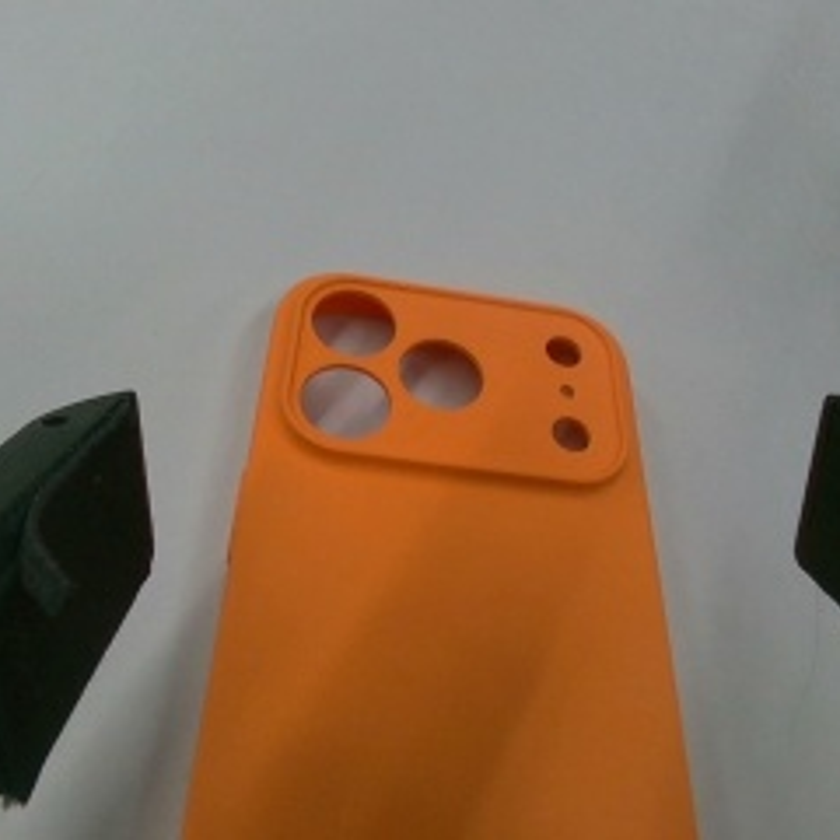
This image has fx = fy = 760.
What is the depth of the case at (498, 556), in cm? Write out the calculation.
Actual size ≈ 7.4 cm
Endpoints: (229, 556), (656, 556)
Size in pixels = 656 - 229 = 427 px
Depth = focal length * actual size / size in pixels = 760 * 7.4 / 427 = 13.2 cm
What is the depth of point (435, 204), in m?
0.195
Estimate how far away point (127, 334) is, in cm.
15.8
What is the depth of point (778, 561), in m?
0.153
